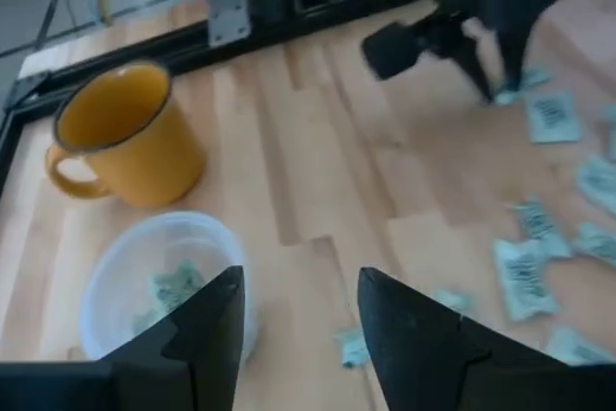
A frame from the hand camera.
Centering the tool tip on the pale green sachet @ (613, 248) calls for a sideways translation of 21.5 cm to the right.
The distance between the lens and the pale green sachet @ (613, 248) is 24.8 cm.
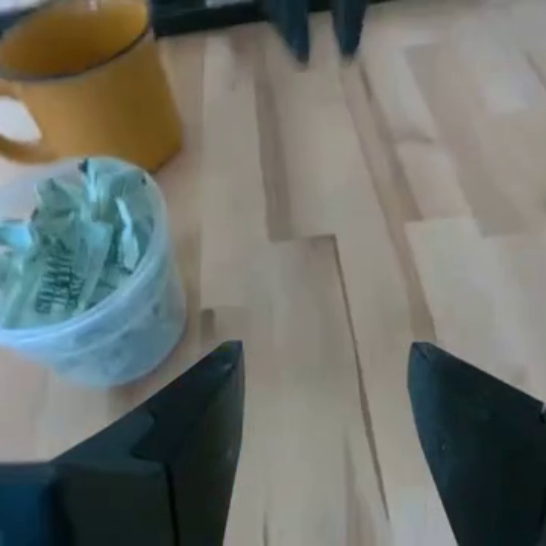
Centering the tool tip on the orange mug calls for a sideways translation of 11.7 cm to the left.
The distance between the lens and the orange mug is 29.6 cm.
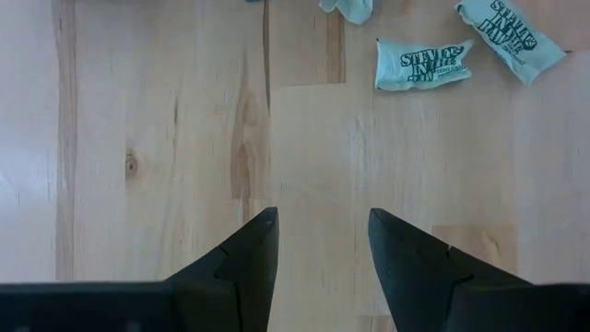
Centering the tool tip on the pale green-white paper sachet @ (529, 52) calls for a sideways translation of 11.1 cm to the right.
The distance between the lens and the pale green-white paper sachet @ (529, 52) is 15.5 cm.
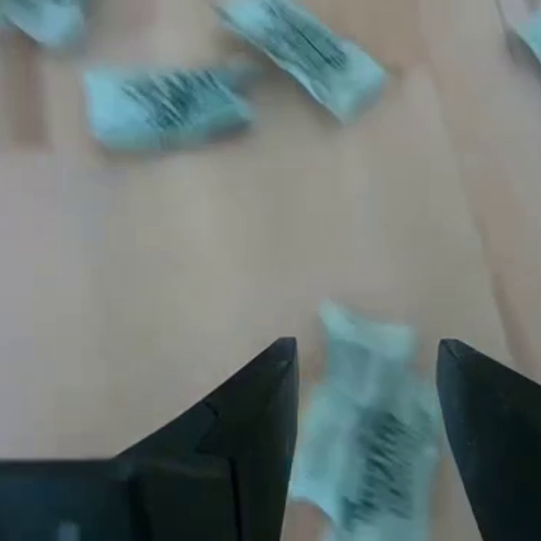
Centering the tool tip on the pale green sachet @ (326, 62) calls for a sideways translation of 1.0 cm to the left.
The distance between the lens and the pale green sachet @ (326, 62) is 16.3 cm.
